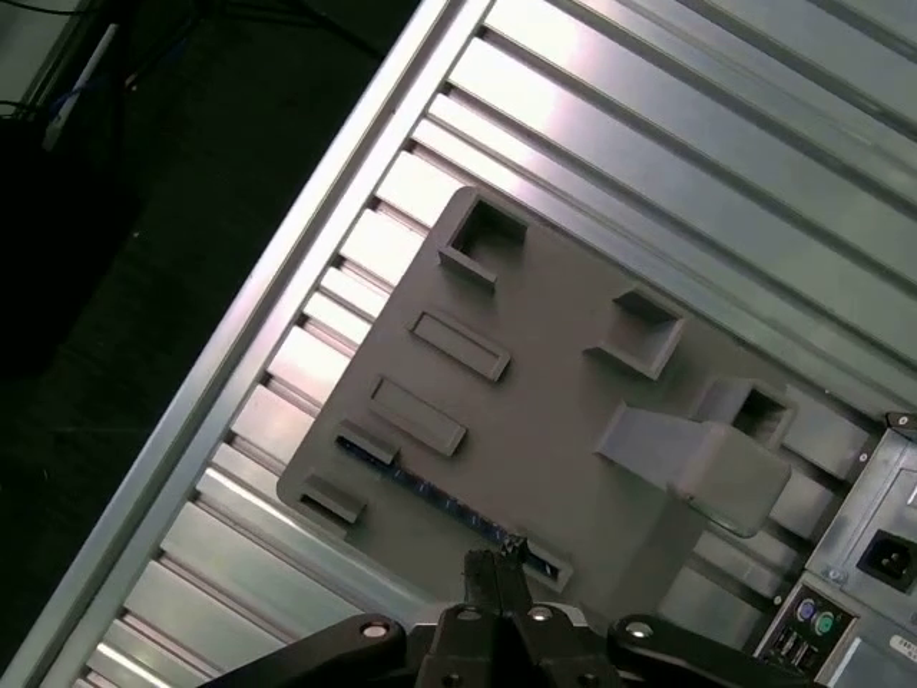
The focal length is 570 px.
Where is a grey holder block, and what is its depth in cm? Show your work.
Pixel: (708, 465)
Edges: (673, 494), (716, 422)
Size in the image = sqrt((716 - 673)**2 + (494 - 422)**2) = 84 px
True size ~ 2.7 cm
Depth = focal length * true size / size in the image = 570 * 2.7 / 84 = 18.3 cm
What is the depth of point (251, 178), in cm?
115.6
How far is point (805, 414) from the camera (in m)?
0.322
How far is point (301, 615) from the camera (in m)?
0.321
